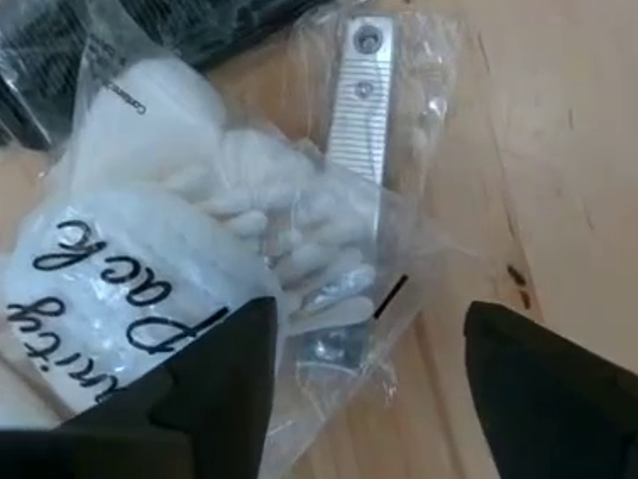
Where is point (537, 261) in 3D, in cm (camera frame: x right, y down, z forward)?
(5.0, 0.5, 12.5)

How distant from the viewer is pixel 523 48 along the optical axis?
0.12 meters

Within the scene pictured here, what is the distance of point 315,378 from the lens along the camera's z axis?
0.387 feet

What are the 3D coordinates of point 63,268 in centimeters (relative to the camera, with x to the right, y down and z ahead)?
(-4.8, 0.5, 10.2)

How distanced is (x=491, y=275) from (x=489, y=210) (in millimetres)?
15

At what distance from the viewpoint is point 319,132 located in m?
0.13

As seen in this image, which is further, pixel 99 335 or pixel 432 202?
pixel 432 202

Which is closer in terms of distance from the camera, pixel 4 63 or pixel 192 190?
pixel 192 190

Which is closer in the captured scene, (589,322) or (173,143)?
(173,143)

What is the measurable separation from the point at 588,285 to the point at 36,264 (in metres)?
0.12

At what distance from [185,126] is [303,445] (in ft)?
0.26

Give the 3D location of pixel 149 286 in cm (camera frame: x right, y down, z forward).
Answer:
(-3.1, 0.9, 9.9)

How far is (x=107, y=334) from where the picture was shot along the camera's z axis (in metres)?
0.10

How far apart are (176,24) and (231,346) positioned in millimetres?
82

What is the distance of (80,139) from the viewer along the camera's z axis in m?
0.10

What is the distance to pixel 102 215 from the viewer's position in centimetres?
9.7

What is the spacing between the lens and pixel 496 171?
4.95 inches

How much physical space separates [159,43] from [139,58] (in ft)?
0.04

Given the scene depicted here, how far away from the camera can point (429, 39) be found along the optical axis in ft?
0.41

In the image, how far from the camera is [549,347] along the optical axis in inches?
3.22

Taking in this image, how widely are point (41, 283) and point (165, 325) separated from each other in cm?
2.6
